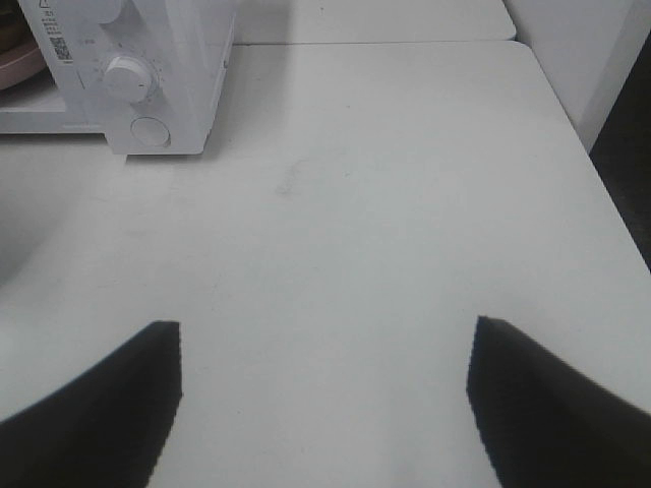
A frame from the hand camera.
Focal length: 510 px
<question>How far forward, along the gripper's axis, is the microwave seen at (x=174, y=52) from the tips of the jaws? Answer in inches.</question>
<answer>14.2in</answer>
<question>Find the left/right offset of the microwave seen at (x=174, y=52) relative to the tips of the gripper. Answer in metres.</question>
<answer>0.121m left</answer>
